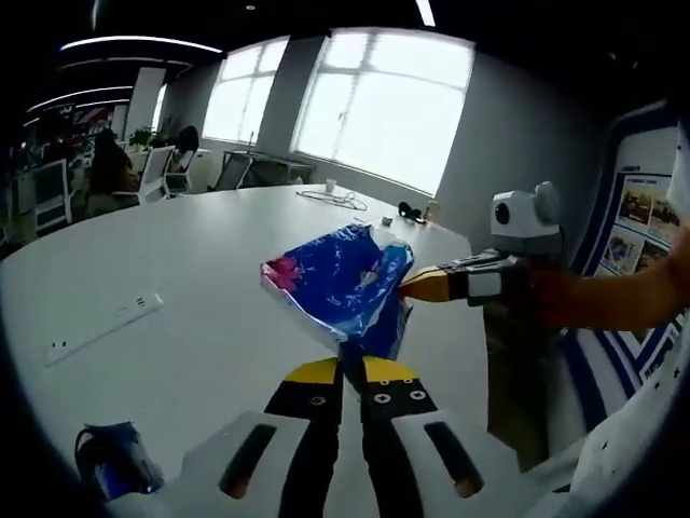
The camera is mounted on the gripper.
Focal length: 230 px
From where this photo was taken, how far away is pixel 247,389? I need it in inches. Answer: 9
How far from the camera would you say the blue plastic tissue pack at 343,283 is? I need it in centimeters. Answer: 15
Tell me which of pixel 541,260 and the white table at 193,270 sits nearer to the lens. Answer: pixel 541,260
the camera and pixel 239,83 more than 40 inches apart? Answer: yes
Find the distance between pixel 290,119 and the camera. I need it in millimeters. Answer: 2325
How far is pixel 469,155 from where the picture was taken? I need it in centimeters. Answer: 169
